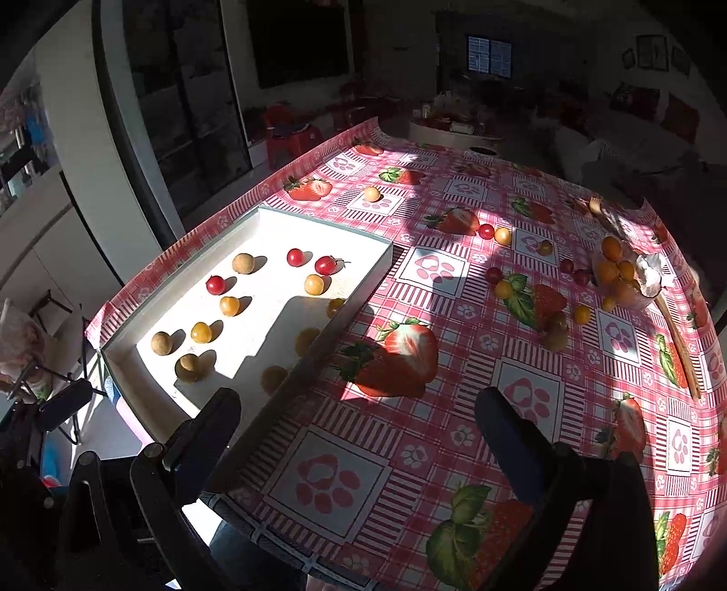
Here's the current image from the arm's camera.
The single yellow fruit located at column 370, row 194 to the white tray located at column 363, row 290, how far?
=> ~21.4 cm
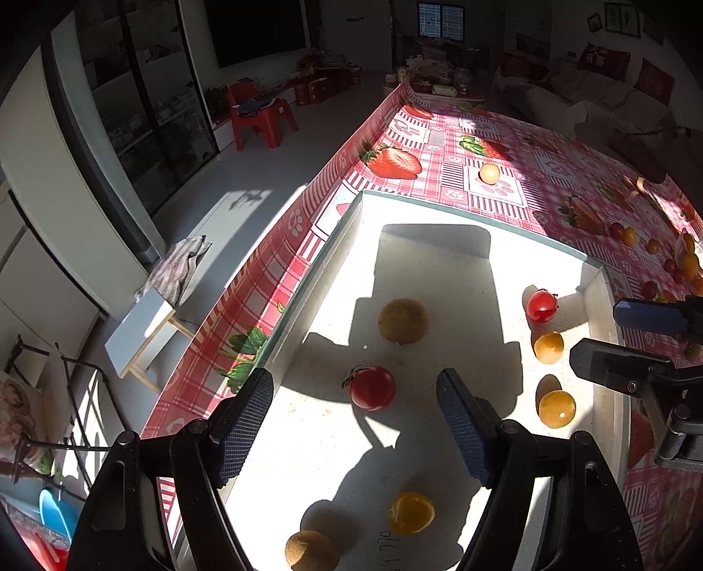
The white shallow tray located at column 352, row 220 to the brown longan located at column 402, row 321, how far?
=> ~8.5 cm
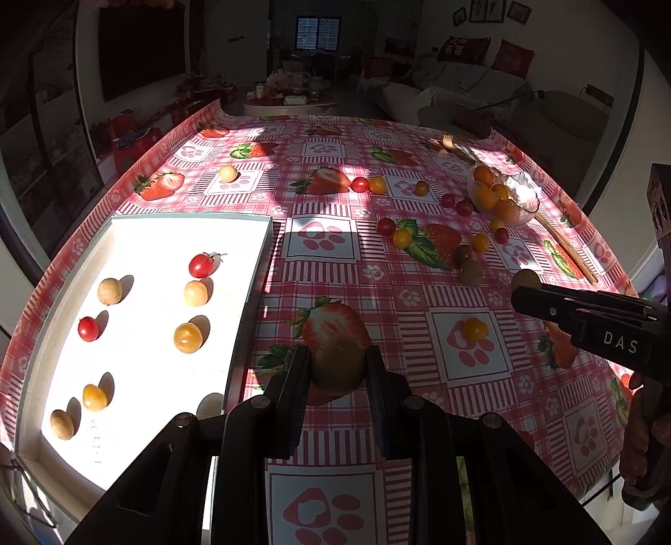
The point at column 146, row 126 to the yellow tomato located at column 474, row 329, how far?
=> ~295.7 cm
